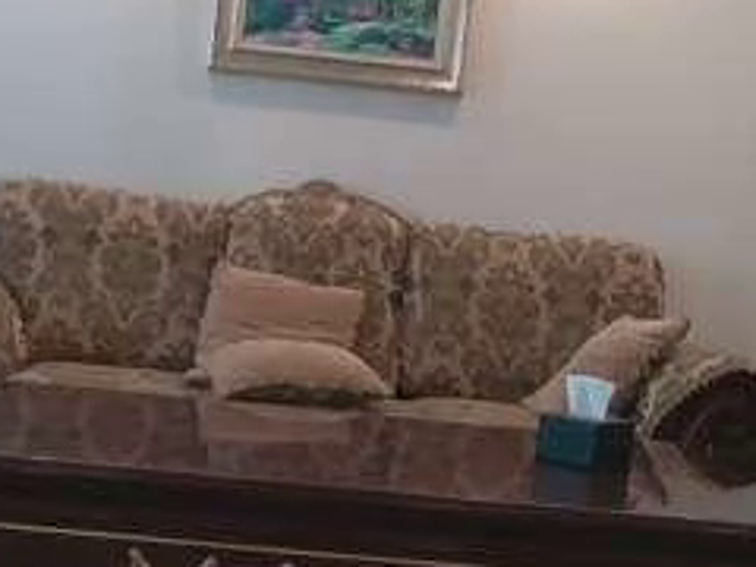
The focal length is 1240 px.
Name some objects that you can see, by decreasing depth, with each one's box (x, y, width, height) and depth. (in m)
beige pillow: [195, 265, 170, 104], 3.535 m
beige pillow: [523, 318, 167, 98], 3.197 m
beige pillow: [208, 340, 183, 66], 3.030 m
teal tissue box: [536, 413, 100, 59], 2.127 m

